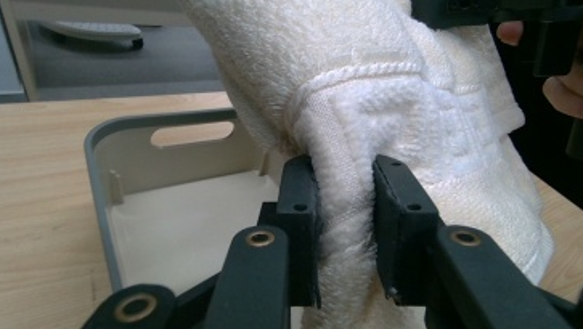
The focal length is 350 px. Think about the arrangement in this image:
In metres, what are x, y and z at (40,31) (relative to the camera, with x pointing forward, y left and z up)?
(1.706, 1.193, 0.637)

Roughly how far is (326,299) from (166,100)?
47.1 cm

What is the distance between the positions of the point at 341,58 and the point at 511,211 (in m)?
0.11

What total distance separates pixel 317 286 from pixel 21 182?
371 mm

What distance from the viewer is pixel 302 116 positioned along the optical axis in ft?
0.31

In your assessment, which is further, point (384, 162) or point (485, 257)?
point (384, 162)

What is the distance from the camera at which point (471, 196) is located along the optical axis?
0.13 m

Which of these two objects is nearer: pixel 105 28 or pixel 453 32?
pixel 453 32

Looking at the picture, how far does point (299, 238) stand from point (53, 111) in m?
0.47

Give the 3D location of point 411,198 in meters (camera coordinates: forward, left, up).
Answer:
(0.078, -0.027, -0.008)

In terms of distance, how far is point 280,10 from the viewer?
95mm

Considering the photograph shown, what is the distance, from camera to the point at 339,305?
0.09 m

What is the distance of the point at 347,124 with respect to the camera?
93mm

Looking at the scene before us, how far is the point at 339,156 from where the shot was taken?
9.2cm

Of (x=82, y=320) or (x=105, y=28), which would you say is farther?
(x=105, y=28)

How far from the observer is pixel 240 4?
9.5 centimetres

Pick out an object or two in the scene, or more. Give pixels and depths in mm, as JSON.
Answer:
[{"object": "tub", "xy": [127, 180], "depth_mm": 343}, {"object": "towel", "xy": [344, 204], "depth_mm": 91}]

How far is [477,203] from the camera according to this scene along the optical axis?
0.13m
